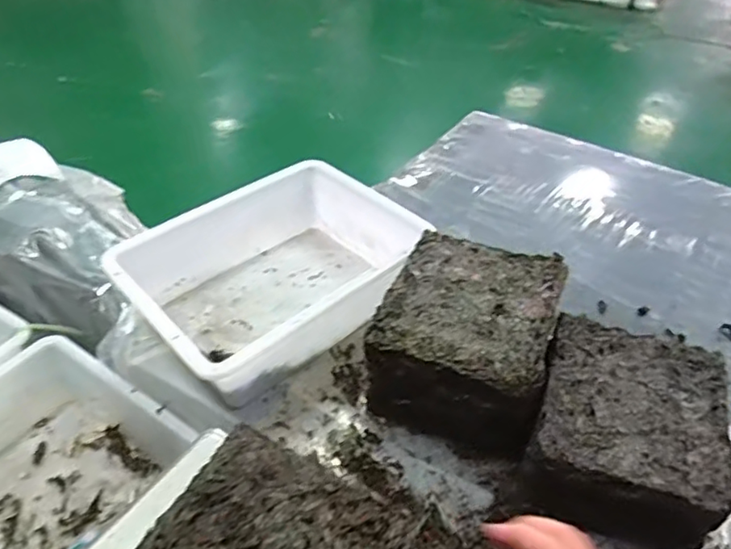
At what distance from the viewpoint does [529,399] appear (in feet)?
1.90

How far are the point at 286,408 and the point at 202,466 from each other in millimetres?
191

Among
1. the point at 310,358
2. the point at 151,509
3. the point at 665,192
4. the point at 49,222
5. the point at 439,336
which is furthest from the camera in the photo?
the point at 665,192

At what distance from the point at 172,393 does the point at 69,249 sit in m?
0.37

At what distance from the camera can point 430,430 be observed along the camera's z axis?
67.8 centimetres

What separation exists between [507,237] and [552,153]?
354 mm

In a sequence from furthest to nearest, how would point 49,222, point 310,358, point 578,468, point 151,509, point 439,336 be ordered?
point 49,222, point 310,358, point 439,336, point 578,468, point 151,509

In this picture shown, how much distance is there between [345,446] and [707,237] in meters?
0.81

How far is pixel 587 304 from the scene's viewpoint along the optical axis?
96.2cm

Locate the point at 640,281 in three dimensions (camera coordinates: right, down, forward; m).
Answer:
(0.462, 0.012, 0.994)

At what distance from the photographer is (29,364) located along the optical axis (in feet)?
2.72

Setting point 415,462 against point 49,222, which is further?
point 49,222

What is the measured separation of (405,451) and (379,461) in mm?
31

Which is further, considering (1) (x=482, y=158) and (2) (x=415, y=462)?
(1) (x=482, y=158)

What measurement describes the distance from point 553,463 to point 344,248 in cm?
47.0

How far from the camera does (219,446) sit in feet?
1.74

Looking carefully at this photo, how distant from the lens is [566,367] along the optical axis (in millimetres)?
627

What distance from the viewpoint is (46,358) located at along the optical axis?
33.29 inches

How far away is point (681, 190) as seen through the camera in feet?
3.92

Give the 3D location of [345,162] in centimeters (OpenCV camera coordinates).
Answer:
(-9.5, -53.8, 284.7)

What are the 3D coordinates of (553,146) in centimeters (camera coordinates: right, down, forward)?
(43.1, -29.4, 135.8)

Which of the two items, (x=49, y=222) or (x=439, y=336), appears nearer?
(x=439, y=336)

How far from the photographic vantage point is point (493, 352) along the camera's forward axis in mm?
598
